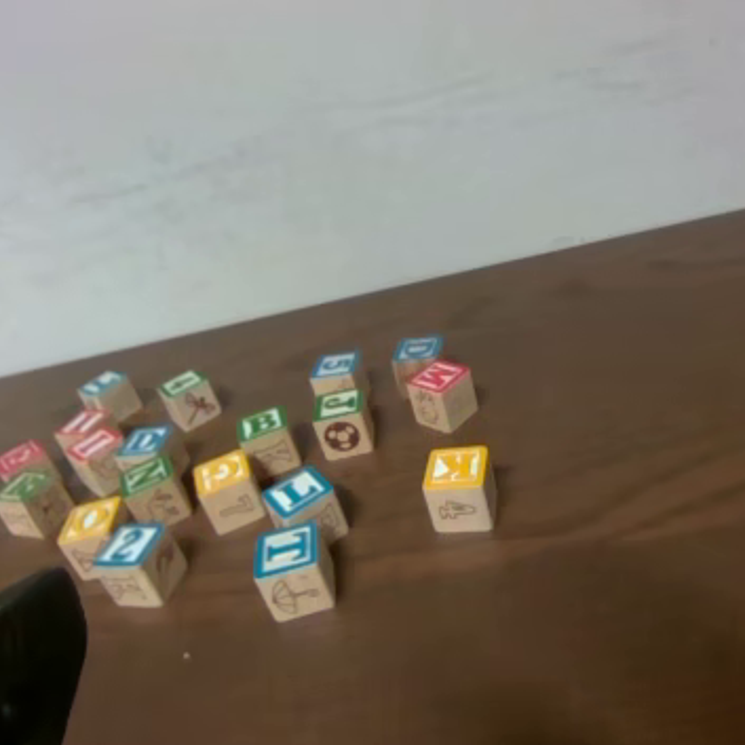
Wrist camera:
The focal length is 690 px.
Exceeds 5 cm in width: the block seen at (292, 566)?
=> No.
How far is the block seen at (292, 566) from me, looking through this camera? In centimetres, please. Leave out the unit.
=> 30.5
